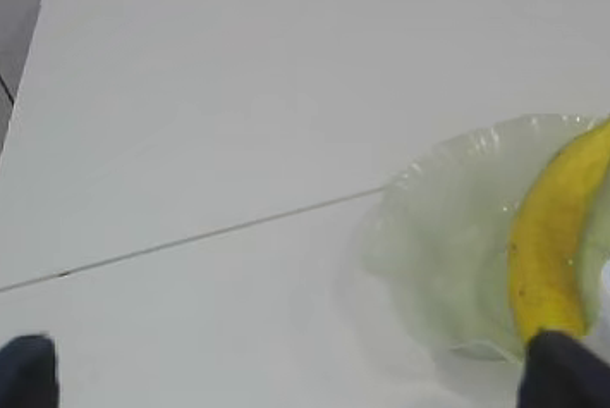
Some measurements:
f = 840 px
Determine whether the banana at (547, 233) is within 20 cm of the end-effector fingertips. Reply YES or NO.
NO
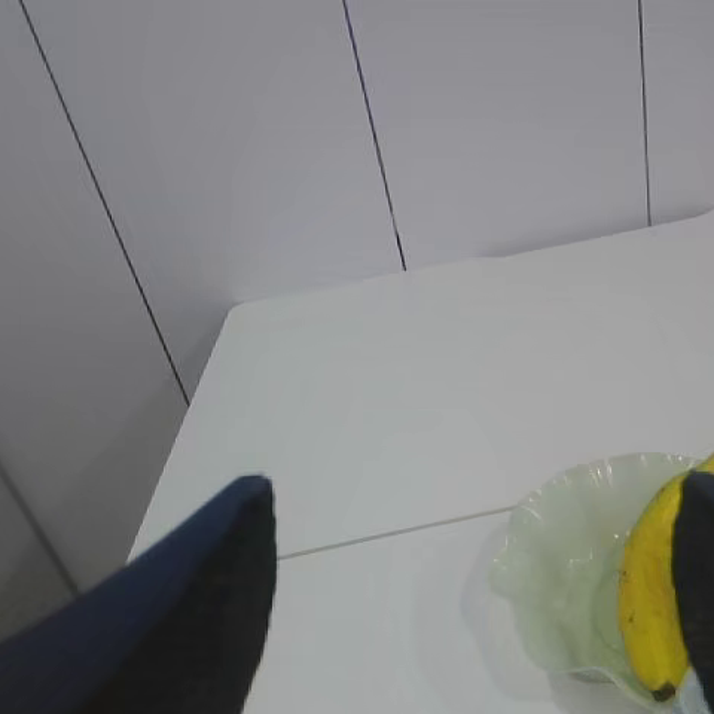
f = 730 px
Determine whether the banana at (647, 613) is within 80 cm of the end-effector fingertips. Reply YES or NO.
YES
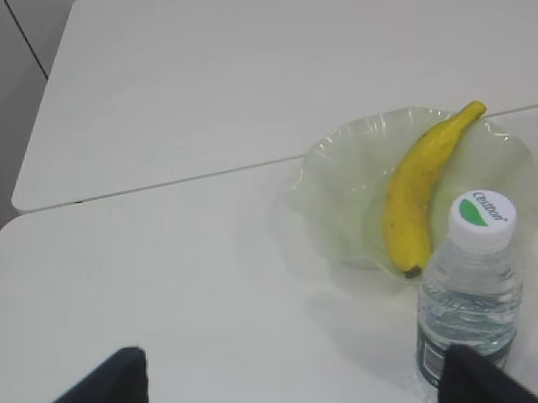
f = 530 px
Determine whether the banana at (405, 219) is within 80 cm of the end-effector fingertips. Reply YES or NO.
YES
